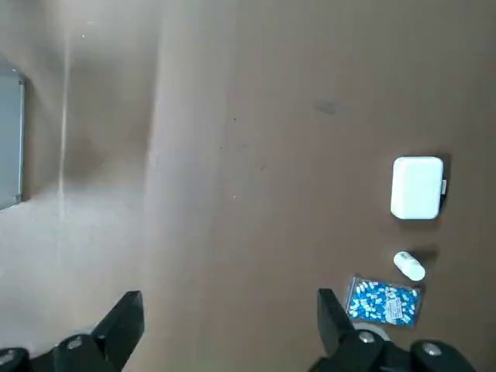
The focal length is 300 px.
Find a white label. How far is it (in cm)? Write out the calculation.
Location: (393, 309)
Edge pixels: (392, 299), (394, 320)
Apparent size = √((394 − 392)² + (320 − 299)²) = 21 px
Actual size ≈ 4.3 cm
Distance from the camera = focal length × actual size ÷ apparent size = 300 × 4.3 ÷ 21 = 61.4 cm
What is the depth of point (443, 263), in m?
0.568
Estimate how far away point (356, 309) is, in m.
0.584
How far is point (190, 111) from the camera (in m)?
0.534
